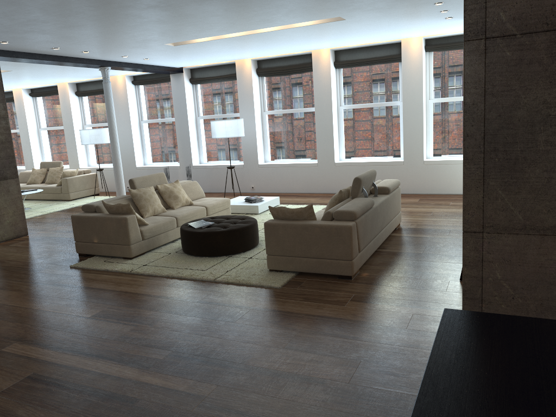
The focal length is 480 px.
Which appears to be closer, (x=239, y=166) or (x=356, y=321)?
(x=356, y=321)

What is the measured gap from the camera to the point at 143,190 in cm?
722

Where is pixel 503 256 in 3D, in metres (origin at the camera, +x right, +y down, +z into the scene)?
(1.21, 0.26, 2.60)

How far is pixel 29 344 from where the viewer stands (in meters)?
3.99

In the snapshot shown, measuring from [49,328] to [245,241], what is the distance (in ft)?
8.53

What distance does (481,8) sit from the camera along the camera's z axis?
7.91ft

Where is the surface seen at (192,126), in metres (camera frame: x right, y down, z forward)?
(-2.10, -2.01, 11.82)

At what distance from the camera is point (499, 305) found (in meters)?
2.65

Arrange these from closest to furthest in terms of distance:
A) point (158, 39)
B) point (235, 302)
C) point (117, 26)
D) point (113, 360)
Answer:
point (113, 360)
point (235, 302)
point (117, 26)
point (158, 39)

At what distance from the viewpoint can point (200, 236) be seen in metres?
6.08

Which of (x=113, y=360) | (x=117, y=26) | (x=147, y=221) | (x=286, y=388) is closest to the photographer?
(x=286, y=388)

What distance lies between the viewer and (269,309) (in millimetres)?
4377

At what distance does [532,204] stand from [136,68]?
9.13 m

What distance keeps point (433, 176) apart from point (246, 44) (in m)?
4.39

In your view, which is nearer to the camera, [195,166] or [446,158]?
[446,158]

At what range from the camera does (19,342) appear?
4.05 metres

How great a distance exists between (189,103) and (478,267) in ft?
32.9

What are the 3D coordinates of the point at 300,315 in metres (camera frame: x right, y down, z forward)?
(0.20, 0.93, 4.21)

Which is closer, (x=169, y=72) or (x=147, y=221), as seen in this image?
(x=147, y=221)

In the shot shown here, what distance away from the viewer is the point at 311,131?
10729 millimetres

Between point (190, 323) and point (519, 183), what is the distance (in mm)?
2864

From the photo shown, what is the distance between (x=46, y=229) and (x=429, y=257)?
262 inches

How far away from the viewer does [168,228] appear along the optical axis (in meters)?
6.89
